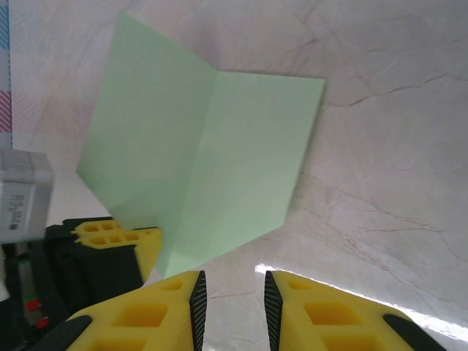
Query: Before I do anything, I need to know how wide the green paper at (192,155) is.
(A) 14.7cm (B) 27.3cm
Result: (A) 14.7cm
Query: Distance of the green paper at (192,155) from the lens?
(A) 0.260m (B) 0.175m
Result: (A) 0.260m
